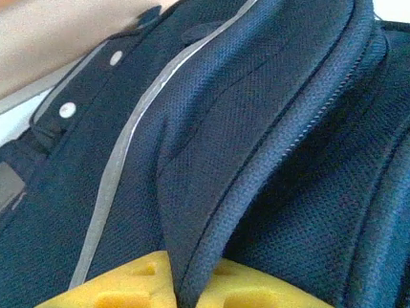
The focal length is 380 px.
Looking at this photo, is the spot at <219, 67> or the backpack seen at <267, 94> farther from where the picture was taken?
the spot at <219, 67>
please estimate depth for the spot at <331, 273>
8.1 cm
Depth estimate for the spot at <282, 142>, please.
7.9 cm
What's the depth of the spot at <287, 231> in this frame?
8.9 cm
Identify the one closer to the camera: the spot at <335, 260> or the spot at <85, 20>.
the spot at <335, 260>
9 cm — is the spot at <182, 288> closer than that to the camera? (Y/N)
Y
